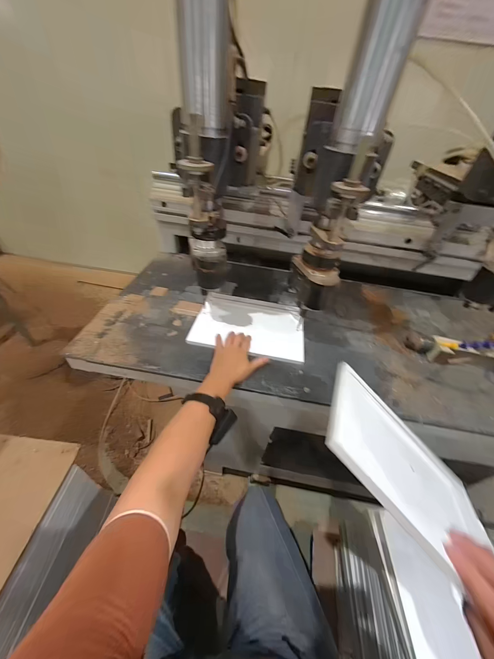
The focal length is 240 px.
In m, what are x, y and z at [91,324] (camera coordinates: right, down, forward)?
(-0.392, -0.012, 0.615)

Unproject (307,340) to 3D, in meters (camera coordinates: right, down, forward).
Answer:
(0.161, 0.028, 0.650)

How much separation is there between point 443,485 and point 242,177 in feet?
2.184

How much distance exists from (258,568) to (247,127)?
0.839 meters

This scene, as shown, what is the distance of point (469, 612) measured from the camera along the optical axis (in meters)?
0.255

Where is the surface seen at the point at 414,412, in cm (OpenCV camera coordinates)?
(35.8, 17.7, 51.9)

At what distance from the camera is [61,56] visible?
851mm

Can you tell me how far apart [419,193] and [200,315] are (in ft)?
2.842

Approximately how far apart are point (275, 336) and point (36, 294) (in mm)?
1512

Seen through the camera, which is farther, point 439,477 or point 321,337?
point 321,337

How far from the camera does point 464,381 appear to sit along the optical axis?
582mm

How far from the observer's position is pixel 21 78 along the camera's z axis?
86.1cm

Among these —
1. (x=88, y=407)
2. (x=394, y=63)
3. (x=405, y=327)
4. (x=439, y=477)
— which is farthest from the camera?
(x=88, y=407)

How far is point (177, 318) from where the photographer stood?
2.219 feet

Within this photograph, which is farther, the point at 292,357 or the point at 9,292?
the point at 9,292

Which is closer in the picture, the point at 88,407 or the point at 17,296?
the point at 88,407

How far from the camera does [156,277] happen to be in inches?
30.76

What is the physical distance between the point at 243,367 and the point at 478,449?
78.6 centimetres

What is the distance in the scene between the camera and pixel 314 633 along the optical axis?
401mm

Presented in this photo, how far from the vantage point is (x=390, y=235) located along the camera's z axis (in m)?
0.768

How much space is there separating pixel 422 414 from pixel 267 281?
547mm

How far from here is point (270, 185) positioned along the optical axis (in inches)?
29.76

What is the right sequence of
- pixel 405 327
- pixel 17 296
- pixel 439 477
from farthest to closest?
pixel 17 296
pixel 405 327
pixel 439 477
